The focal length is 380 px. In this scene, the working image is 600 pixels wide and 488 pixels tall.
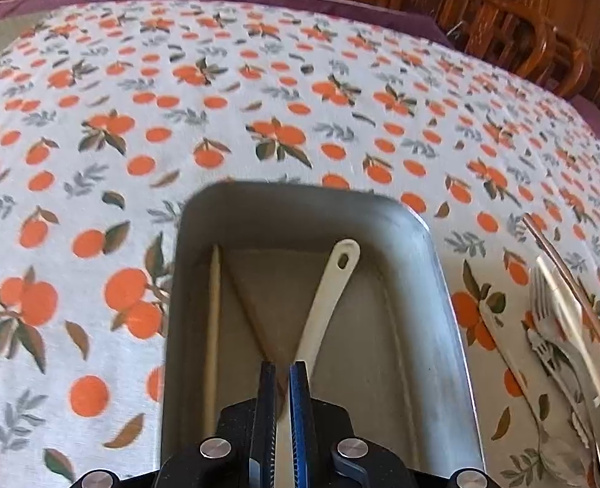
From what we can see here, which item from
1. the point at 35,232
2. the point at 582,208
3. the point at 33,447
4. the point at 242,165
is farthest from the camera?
the point at 582,208

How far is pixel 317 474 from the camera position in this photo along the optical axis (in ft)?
0.230

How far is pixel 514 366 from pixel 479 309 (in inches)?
1.81

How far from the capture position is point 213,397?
0.541ft

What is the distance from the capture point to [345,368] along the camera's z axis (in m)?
0.189

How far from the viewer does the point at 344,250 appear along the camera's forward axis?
0.211 m

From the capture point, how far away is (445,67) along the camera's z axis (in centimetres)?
50.2

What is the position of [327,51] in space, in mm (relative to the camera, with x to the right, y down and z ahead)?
(36, -240, 432)

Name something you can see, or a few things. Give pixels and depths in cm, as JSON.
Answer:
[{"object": "white spoon", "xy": [326, 304], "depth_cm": 20.2}, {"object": "grey metal tray", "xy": [445, 327], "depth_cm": 16.2}, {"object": "brown chopstick", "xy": [259, 333], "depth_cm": 19.1}, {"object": "pale chopstick", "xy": [212, 346], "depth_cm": 17.9}]

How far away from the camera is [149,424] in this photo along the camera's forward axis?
0.500 ft

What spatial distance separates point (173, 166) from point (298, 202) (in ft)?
0.370

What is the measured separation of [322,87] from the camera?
0.366 meters

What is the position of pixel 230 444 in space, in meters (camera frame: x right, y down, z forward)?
(-0.016, 0.046, 0.078)

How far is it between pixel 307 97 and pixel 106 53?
23.8cm

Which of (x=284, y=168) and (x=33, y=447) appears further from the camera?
(x=284, y=168)

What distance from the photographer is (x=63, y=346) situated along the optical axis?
164 mm

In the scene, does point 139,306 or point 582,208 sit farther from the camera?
point 582,208

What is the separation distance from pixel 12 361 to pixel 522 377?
0.305m
